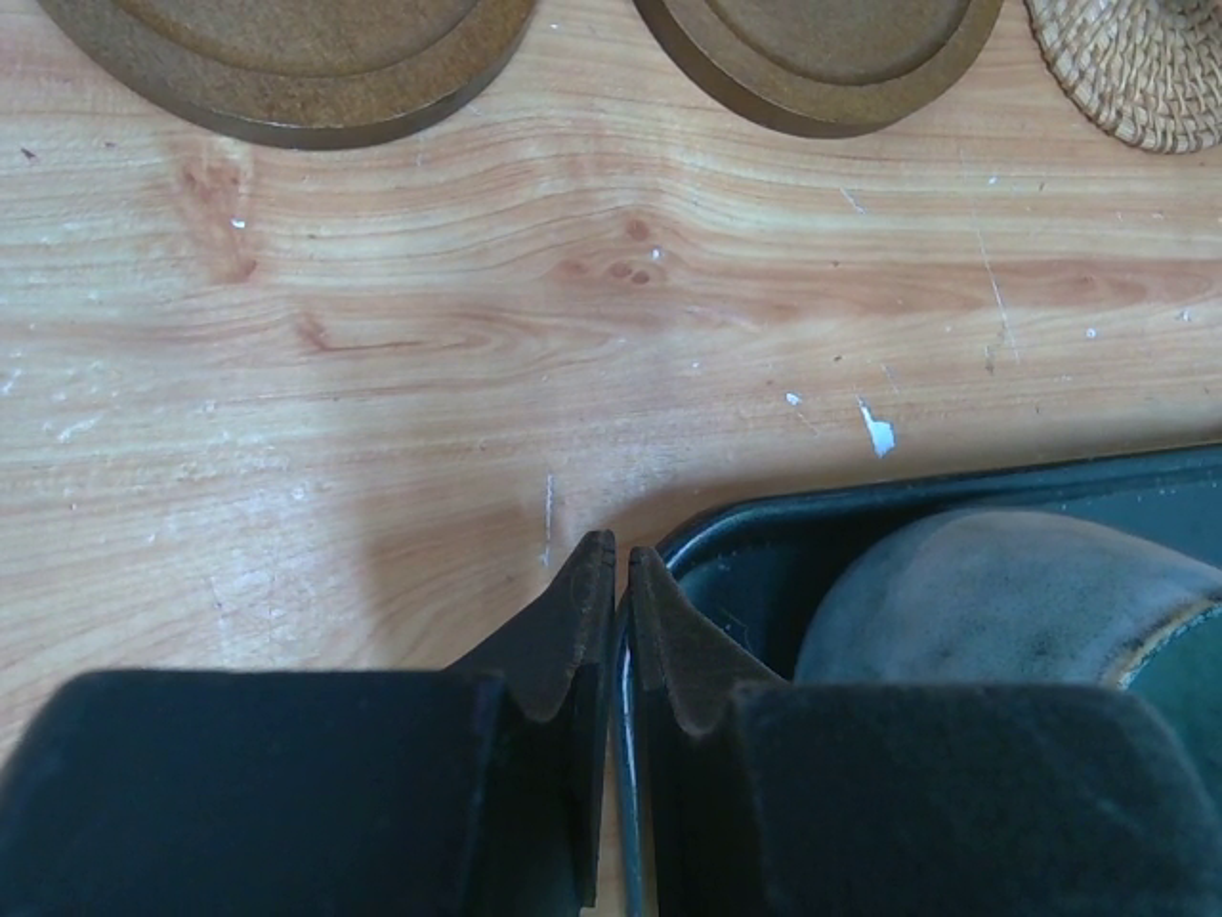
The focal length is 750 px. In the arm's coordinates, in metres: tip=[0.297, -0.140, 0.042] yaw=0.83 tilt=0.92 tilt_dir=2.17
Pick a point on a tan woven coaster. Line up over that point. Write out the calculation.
Tan woven coaster: at (1135, 62)
Where the gripper would land: (582, 543)
Offset right in the picture ≈ 0.160 m
Offset up in the picture ≈ 0.141 m
Picture right, in the arm's axes = (cos(yaw), sin(yaw)) = (cos(0.83), sin(0.83)) = (0.675, 0.738)
Picture up, in the arm's axes = (-sin(yaw), cos(yaw)) = (-0.738, 0.675)
Move = offset right × picture right + offset up × picture up = 0.160 × (0.675, 0.738) + 0.141 × (-0.738, 0.675) = (0.004, 0.213) m
Target = tip + move = (0.297, -0.140) + (0.004, 0.213) = (0.301, 0.073) m
Length of the move = √(0.004² + 0.213²) = 0.213 m
Already lined up (within 0.02 m)? 0.213 ≥ 0.02, so no
